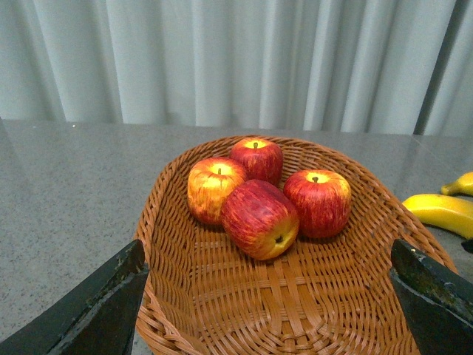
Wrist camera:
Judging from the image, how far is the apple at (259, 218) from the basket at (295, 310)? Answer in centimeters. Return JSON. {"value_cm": 8.0}
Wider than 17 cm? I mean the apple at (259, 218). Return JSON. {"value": false}
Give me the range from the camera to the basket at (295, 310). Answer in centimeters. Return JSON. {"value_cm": 23.9}
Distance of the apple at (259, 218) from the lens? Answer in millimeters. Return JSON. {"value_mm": 254}
